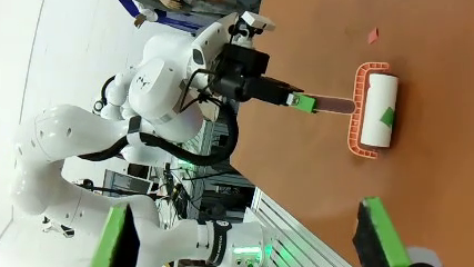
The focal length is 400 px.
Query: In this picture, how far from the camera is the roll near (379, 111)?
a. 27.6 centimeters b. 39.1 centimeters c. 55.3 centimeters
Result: c.
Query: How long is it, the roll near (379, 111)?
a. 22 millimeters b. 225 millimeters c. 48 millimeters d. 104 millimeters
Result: d.
